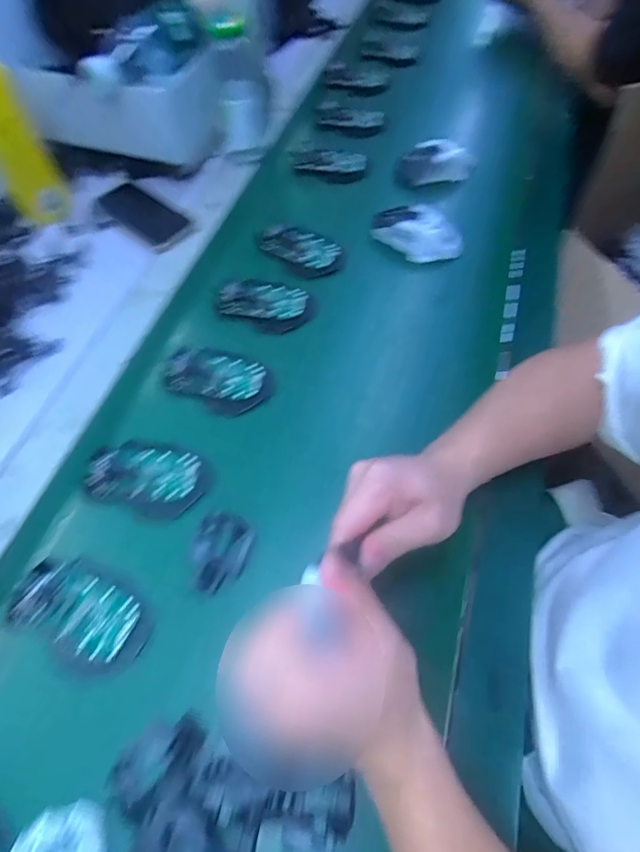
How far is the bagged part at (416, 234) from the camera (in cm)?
57.6
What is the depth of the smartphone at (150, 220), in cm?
61.4
